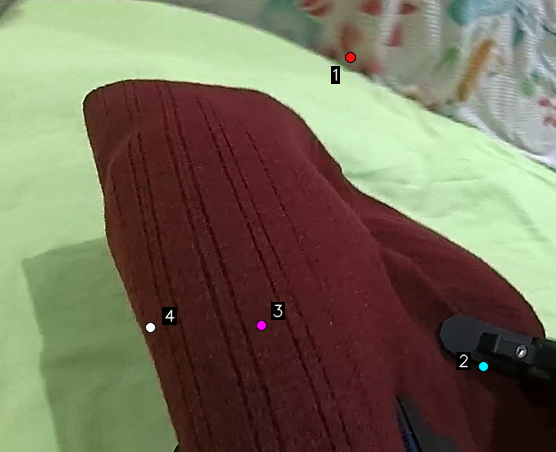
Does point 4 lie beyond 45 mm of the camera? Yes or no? yes
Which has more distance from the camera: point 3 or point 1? point 1
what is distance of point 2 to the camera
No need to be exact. ~138 mm
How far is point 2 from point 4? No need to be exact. ~133 mm
